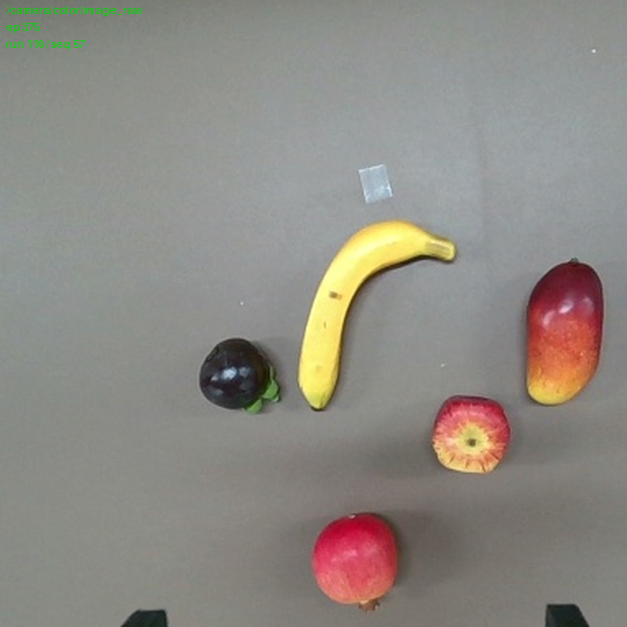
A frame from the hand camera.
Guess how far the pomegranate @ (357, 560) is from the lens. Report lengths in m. 0.545
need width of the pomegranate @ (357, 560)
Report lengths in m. 0.077
